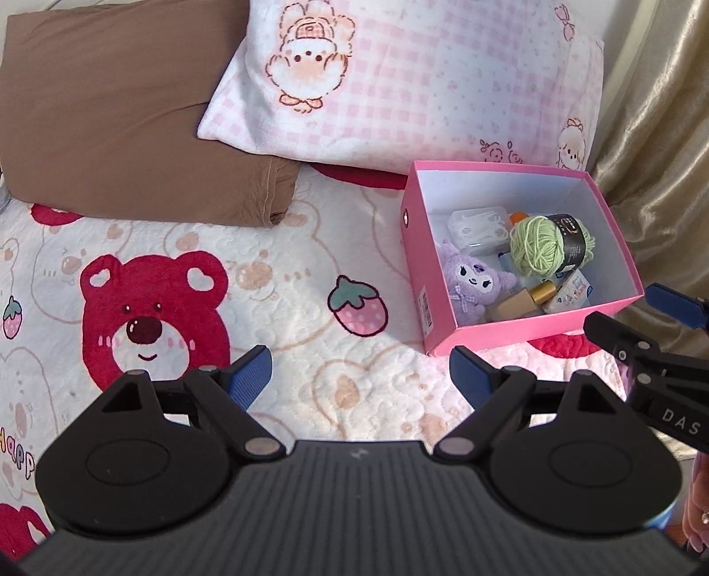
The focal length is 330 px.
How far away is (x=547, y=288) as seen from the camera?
0.369 metres

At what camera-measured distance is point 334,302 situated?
1.269 ft

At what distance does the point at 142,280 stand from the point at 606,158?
2.956ft

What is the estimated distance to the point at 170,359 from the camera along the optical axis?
33.3cm

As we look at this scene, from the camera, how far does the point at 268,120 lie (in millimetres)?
346

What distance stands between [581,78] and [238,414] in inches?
25.61

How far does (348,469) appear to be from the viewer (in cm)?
5.4

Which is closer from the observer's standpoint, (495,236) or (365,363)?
(365,363)

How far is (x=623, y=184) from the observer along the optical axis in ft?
1.885

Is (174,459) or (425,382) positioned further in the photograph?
(425,382)

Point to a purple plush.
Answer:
[476,277]

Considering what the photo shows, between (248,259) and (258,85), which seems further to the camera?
(248,259)

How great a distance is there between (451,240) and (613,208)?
20.40 inches

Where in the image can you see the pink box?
(523, 329)

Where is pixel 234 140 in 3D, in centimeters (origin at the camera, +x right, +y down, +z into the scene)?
(-15.1, -16.4, 36.5)

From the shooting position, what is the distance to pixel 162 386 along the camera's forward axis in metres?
0.085

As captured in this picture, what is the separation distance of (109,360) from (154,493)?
1.292 feet

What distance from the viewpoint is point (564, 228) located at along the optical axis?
1.144 ft

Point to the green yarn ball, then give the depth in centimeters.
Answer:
(550, 243), 34.1 centimeters

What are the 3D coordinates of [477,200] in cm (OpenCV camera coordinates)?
(16.9, -10.1, 43.3)
